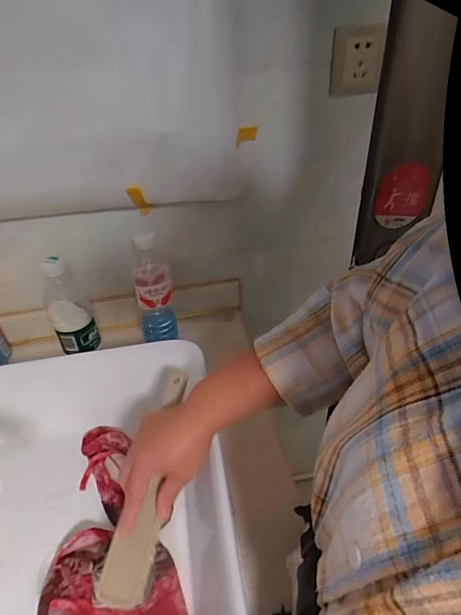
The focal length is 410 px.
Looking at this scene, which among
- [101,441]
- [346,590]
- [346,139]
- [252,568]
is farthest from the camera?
[346,139]

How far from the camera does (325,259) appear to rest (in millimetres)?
872

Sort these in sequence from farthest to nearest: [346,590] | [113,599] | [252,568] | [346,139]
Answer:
[346,139] → [252,568] → [113,599] → [346,590]

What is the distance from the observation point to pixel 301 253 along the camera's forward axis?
0.831 m

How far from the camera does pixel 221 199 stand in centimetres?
70.8

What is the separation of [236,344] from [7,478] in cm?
42.0

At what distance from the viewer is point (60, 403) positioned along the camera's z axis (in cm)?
57.1

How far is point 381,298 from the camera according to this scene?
1.075 feet

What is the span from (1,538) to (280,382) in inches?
15.02

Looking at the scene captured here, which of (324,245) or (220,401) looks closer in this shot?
(220,401)

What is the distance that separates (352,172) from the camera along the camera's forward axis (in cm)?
74.0

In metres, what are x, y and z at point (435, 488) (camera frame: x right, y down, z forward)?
(0.100, 0.088, 0.198)

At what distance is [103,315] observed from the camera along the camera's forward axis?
790 millimetres

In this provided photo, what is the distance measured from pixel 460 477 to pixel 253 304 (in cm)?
74.3

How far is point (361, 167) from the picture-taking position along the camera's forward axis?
2.402ft

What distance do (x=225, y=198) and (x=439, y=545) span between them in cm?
61.3

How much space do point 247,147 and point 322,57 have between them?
16.5 centimetres

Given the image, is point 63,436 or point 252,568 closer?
point 252,568

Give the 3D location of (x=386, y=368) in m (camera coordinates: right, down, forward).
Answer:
(0.097, 0.038, 0.253)

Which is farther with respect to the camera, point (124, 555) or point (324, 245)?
point (324, 245)

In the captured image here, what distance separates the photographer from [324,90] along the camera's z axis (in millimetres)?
646

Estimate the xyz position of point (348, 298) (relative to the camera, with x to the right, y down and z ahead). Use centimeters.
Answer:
(11.4, -0.9, 39.2)

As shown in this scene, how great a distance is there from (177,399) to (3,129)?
0.440m
